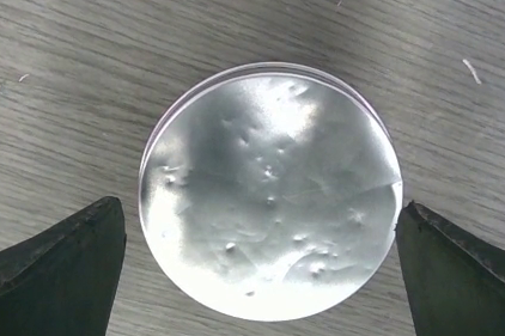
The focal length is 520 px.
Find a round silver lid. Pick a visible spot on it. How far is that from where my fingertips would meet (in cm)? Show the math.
Where the fingertips would meet: at (259, 215), depth ≈ 14.9 cm
Round silver lid: at (271, 182), depth ≈ 15.3 cm
Ahead = object depth - fingertip depth = 15.3 - 14.9 = 0.4 cm
Right of the fingertips ≈ 0.3 cm
Down from the fingertips ≈ -0.9 cm
Straight-line distance = √(ahead² + right² + down²) = √(0.4² + 0.3² + (-0.9)²) = 1.0 cm
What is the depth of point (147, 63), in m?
0.159
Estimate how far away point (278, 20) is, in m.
0.157
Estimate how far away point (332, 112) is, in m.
0.152
